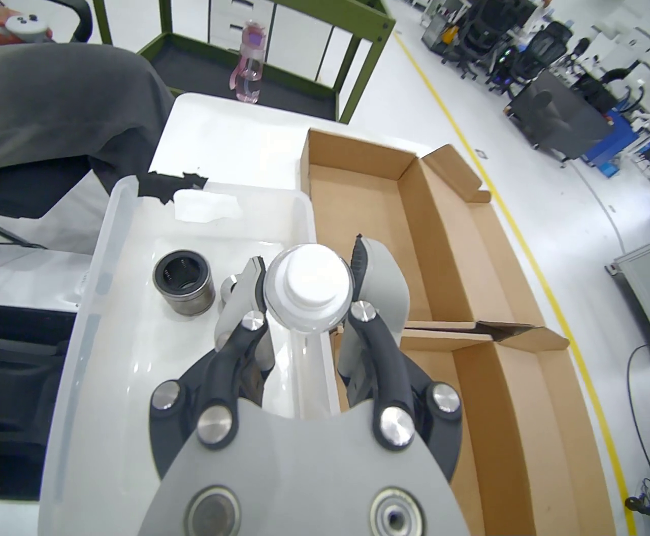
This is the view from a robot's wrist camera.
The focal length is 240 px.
point <189, 33> vs point <273, 235> farther: point <189, 33>
which farther point <541, 270> vs the boxes located at <447, 264>: point <541, 270>
camera distance point <499, 388> minus point <331, 368> (cm): 7.7
farther item, point <309, 239> vs point <57, 248>: point <57, 248>
